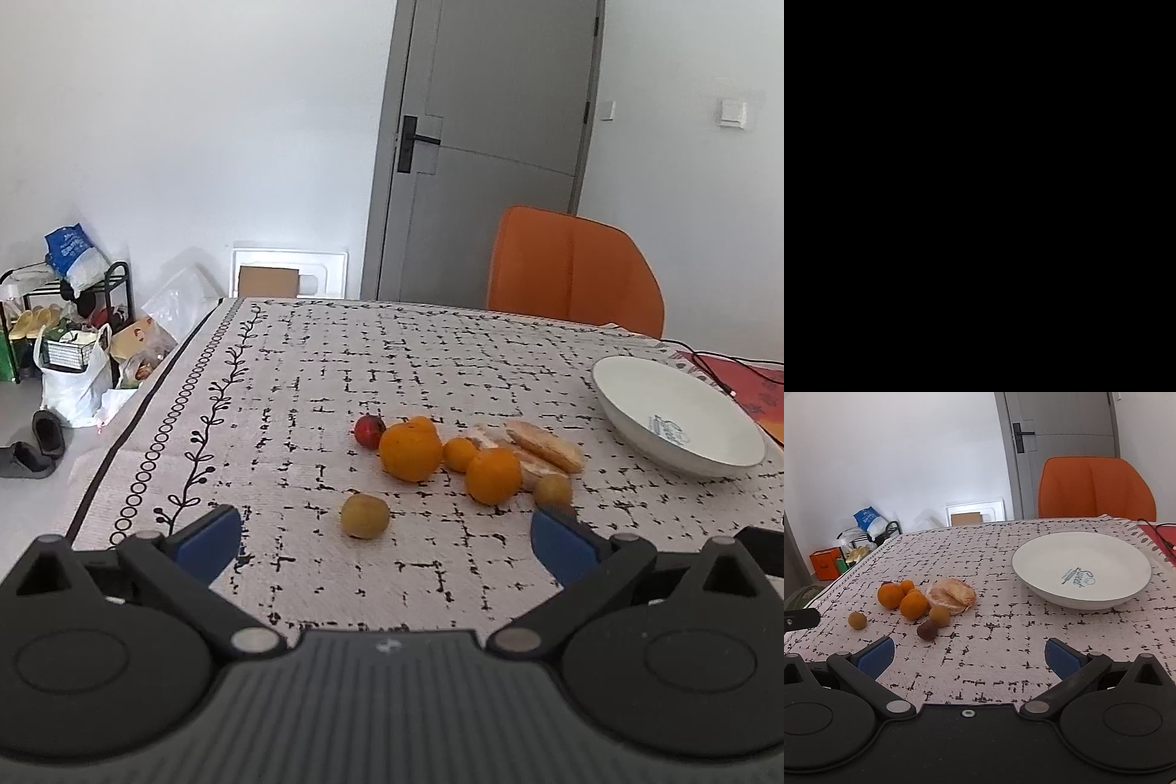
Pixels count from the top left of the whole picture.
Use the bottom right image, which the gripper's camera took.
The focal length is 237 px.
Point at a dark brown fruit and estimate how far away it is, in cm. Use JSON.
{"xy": [927, 630], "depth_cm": 26.9}
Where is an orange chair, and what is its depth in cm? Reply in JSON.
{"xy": [1096, 487], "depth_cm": 73.7}
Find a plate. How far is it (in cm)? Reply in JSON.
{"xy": [1081, 570], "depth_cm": 33.3}
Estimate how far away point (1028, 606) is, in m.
0.292
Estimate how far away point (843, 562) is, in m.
2.112
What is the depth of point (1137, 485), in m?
0.647
